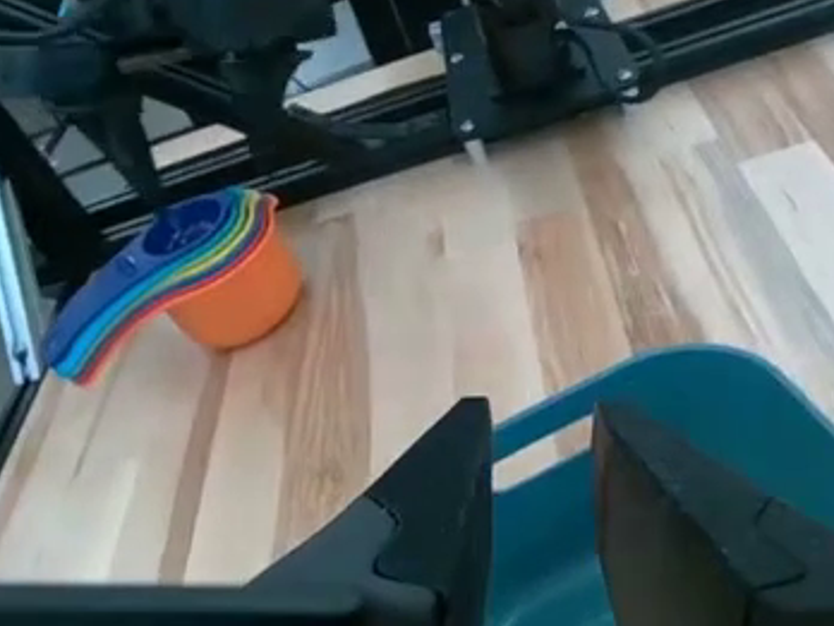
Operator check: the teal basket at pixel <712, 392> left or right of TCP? right
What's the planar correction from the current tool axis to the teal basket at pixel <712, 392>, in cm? 6.9 cm right, then 6.3 cm down
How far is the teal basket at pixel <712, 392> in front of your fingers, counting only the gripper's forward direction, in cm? roughly 13.5 cm
